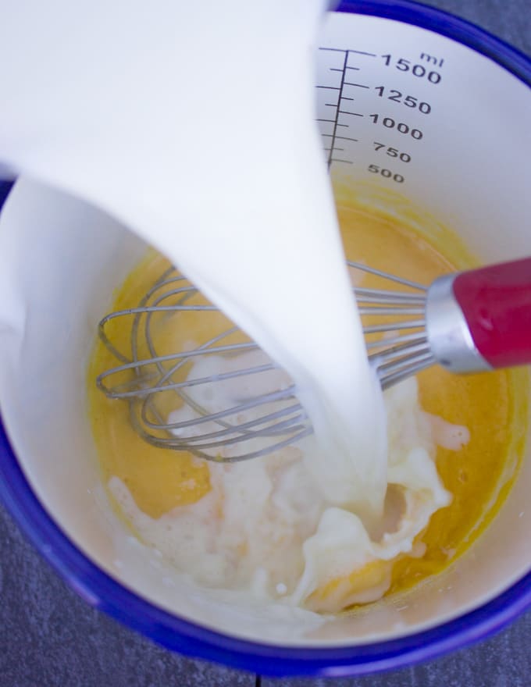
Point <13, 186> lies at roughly 0.345 meters from the camera.
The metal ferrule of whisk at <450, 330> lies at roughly 0.324 meters from the camera.
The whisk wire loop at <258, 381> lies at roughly 0.423 meters from the camera.
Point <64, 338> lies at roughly 0.393 meters from the camera.
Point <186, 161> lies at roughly 0.295 meters from the camera.
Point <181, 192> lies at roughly 0.299 meters from the camera.
